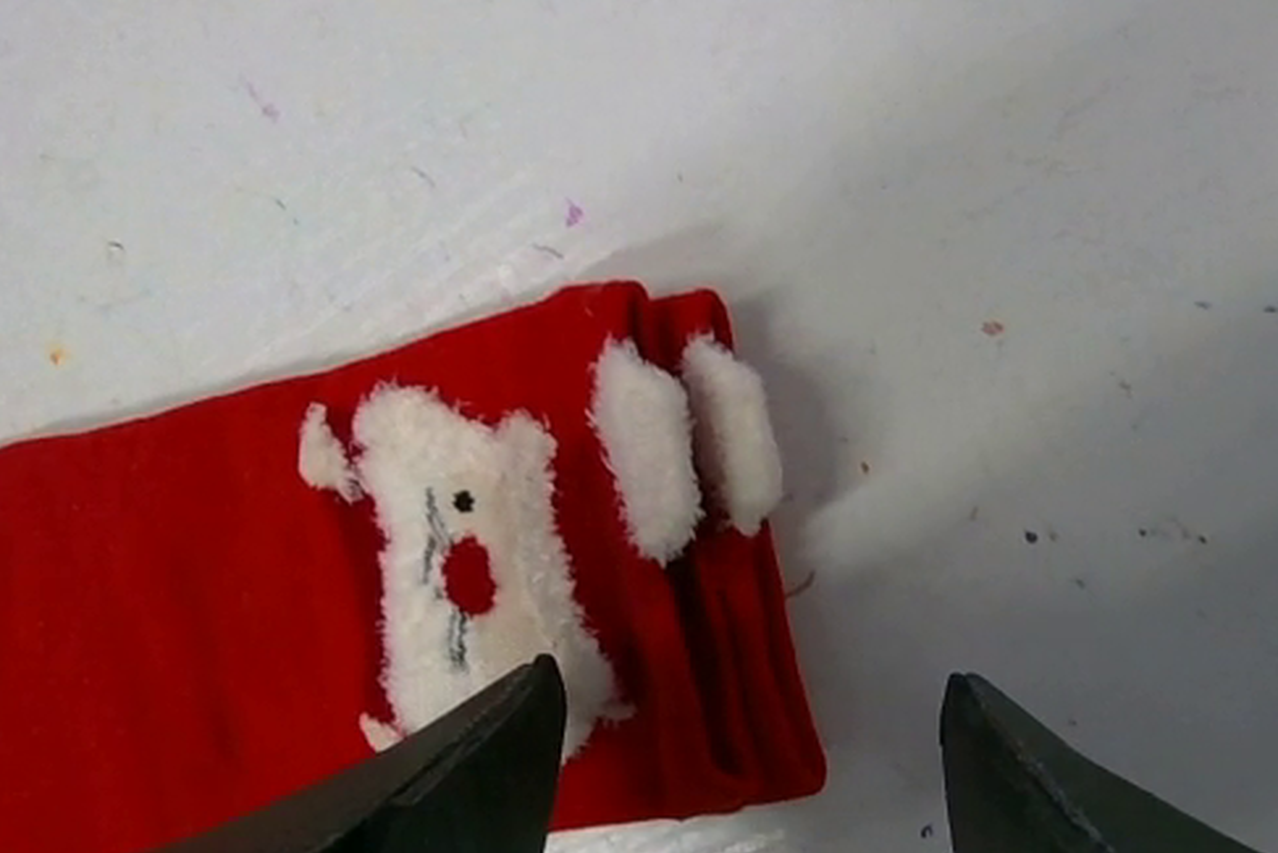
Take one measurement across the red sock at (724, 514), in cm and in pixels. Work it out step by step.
Physical size ≈ 7.5 cm
Endpoints: (691, 295), (768, 799)
Apparent size = √((768 − 691)² + (799 − 295)²) = 510 px
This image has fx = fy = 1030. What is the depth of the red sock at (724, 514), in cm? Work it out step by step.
Distance from the camera = focal length × physical size / apparent size = 1030 × 7.5 / 510 = 15.1 cm
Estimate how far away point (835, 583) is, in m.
0.160
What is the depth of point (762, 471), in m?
0.148
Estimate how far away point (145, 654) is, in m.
0.172
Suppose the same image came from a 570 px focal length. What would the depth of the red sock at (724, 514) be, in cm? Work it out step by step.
Distance from the camera = focal length × physical size / apparent size = 570 × 7.5 / 510 = 8.4 cm
